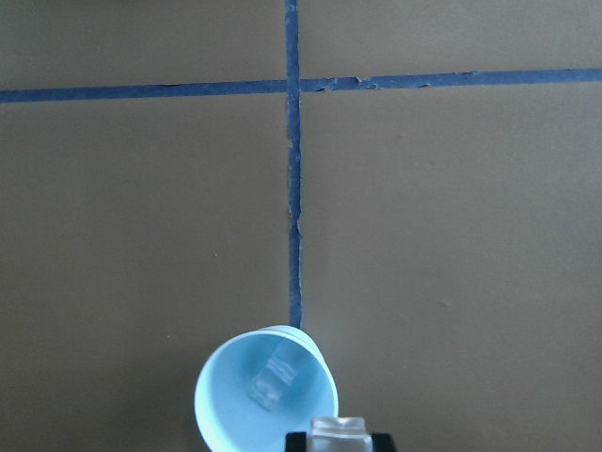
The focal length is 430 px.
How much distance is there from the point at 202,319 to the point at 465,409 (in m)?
0.199

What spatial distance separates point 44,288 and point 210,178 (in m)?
0.152

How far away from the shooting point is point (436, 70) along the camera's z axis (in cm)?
32.4

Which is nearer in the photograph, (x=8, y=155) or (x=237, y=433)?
(x=237, y=433)

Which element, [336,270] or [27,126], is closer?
[336,270]

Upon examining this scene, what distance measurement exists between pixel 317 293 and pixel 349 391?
73 mm

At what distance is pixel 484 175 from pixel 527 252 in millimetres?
63

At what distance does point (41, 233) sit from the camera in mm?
335

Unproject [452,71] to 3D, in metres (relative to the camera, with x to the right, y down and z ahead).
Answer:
(0.112, -0.114, 0.324)

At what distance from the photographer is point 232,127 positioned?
33.1cm

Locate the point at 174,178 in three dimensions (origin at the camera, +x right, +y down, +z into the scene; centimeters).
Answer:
(-9.7, -3.5, 33.1)

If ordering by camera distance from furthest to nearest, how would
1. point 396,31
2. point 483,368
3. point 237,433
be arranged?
point 396,31 > point 483,368 > point 237,433

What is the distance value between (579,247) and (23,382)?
0.423 meters

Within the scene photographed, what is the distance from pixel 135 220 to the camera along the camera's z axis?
1.086 ft

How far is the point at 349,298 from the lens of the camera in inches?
12.50

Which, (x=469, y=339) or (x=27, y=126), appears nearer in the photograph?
(x=469, y=339)

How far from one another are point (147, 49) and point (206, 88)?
5.8 cm

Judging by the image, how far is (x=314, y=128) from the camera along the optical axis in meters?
0.327

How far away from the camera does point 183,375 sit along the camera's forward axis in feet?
1.052

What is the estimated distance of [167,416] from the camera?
319 millimetres

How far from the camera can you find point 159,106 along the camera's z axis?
33.6 cm

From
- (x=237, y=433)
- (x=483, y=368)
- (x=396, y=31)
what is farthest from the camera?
(x=396, y=31)

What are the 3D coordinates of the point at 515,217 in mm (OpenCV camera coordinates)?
(154, -5, 314)
